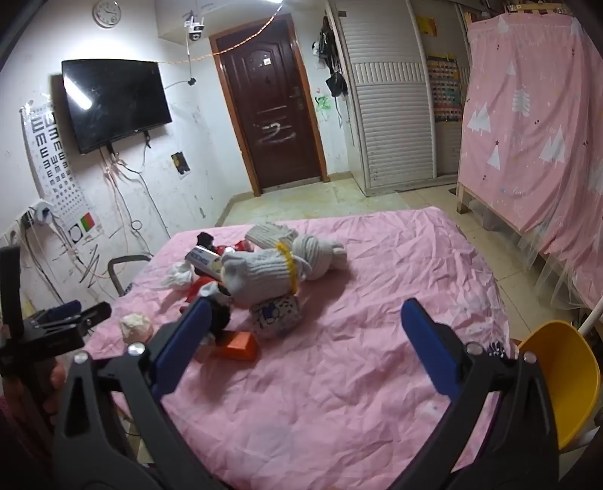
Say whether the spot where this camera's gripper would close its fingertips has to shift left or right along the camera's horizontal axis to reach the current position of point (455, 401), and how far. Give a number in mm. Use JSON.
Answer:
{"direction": "right", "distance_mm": 42}

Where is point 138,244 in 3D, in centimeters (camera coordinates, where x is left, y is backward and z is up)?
(96.7, -109.3, -4.2)

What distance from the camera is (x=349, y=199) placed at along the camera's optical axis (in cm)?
218.5

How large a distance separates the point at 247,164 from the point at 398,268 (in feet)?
8.365

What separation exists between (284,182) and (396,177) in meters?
1.313

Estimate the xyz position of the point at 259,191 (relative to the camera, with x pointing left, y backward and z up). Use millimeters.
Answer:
(553, -2720, 557)

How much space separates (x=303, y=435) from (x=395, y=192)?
2.223 metres

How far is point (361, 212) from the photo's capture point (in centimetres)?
194.1

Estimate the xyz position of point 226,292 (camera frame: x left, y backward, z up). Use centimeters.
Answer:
(8.5, -23.6, -5.9)

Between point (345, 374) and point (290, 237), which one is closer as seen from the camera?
point (345, 374)

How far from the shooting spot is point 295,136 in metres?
2.426

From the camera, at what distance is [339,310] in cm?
24.2

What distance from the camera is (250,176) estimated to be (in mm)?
2616

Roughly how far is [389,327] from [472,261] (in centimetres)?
15.3

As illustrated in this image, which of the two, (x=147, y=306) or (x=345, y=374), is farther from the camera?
(x=147, y=306)

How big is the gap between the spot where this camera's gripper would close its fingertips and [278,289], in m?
0.109

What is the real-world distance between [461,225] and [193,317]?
1840mm

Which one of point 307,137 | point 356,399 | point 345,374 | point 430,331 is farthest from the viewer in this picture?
point 307,137

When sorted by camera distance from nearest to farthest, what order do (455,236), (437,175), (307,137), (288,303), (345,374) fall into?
(345,374) → (288,303) → (455,236) → (437,175) → (307,137)

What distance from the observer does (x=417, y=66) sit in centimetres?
143.5

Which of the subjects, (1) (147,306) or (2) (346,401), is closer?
(2) (346,401)

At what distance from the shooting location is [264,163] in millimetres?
2594

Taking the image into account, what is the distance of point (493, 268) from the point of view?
1058 mm

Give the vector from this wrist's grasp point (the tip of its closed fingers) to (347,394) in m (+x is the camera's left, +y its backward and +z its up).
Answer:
(-0.035, -0.033, -0.097)

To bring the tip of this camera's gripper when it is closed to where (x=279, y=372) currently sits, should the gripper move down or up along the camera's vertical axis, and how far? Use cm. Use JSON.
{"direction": "down", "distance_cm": 9.1}

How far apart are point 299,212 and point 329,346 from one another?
1.990 meters

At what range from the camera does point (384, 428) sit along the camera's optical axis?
127mm
